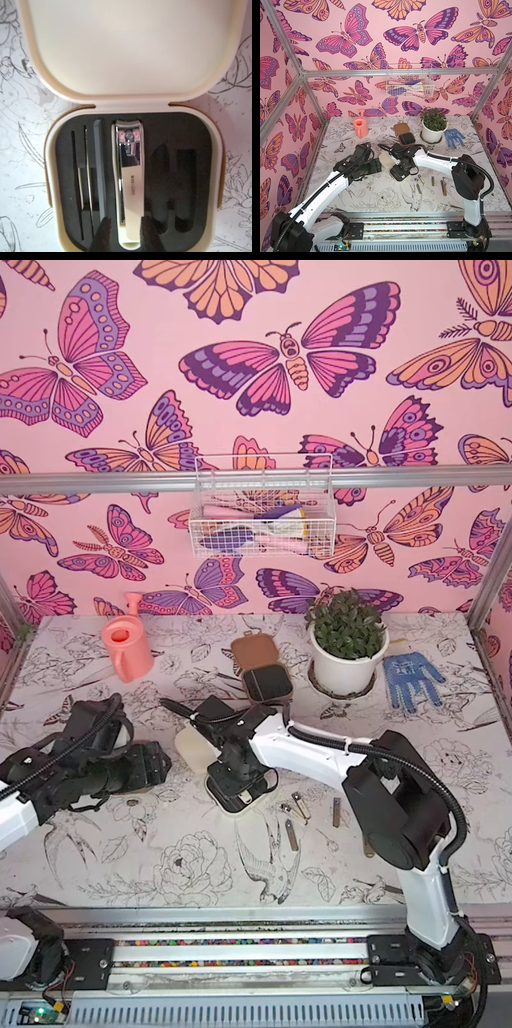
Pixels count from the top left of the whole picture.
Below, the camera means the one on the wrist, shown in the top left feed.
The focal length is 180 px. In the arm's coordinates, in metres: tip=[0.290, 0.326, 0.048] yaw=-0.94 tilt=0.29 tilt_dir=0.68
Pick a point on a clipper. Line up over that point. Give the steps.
Clipper: at (127, 174)
Spot straight below the gripper: (127, 205)
Offset right in the image ≈ 0.000 m
Offset up in the image ≈ 0.021 m
Image right, in the arm's axes = (cos(yaw), sin(yaw)) = (cos(-0.94), sin(-0.94)) = (0.590, -0.808)
Image up, in the arm's axes = (-sin(yaw), cos(yaw)) = (0.808, 0.590)
Move = offset right × image right + offset up × image up = 0.000 × (0.590, -0.808) + 0.021 × (0.808, 0.590) = (0.017, 0.012) m
New position = tip + move = (0.290, 0.326) + (0.017, 0.012) = (0.307, 0.338) m
Distance to move = √(0.017² + 0.012²) = 0.021 m
Lined up to begin with (within 0.02 m)? 0.021 ≥ 0.02, so no
